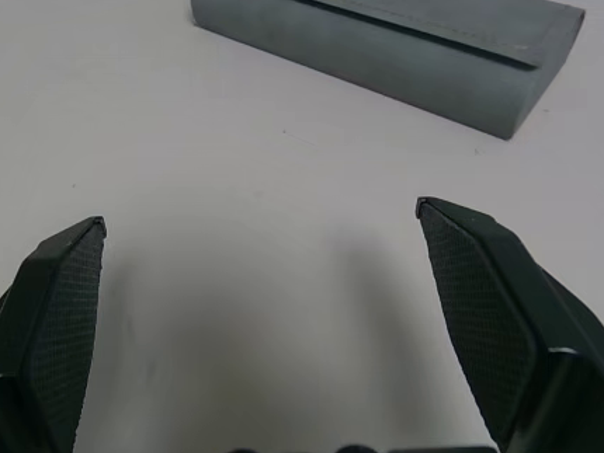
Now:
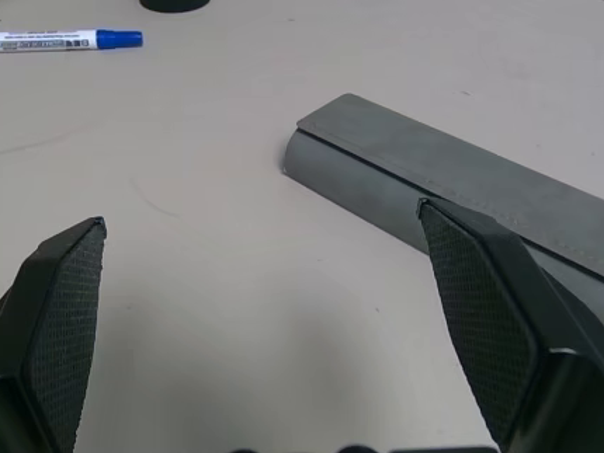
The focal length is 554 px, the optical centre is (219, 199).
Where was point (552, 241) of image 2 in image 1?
[452, 33]
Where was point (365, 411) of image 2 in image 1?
[270, 219]
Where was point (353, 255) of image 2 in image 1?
[264, 88]
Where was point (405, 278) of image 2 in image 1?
[316, 101]
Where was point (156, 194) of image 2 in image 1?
[65, 59]
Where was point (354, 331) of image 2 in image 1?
[262, 153]
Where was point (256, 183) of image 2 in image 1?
[168, 37]
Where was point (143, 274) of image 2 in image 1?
[50, 130]
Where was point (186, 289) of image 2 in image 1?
[93, 138]
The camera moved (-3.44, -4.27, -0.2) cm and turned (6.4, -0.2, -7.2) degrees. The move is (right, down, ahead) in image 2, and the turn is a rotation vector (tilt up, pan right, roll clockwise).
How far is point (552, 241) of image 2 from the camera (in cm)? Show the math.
Same point in image 1: (452, 33)
Lens distortion: small
Corrected for the turn = (452, 33) rotated by (-6.4, 0.2, 7.2) degrees = (463, 128)
Disparity in y = 128 − 241 = -113 px
Pixels from centre = 128 − 199 = -71 px
Depth = (focal length × move down − pixels from centre × move ahead) / disparity = (554 × (-4.27) − (-71) × (-0.2)) / (-113) = (-2365.58 − 14.2) / (-113) = -2379.78 / (-113) = 21.1 cm
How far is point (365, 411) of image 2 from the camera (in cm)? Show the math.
Same point in image 1: (270, 219)
Lens distortion: small
Corrected for the turn = (270, 219) rotated by (-6.4, 0.2, 7.2) degrees = (266, 288)
Disparity in y = 288 − 411 = -123 px
Pixels from centre = 288 − 199 = 89 px
Depth = (focal length × move down − pixels from centre × move ahead) / disparity = (554 × (-4.27) − 89 × (-0.2)) / (-123) = (-2365.58 − (-17.8)) / (-123) = -2347.78 / (-123) = 19.1 cm
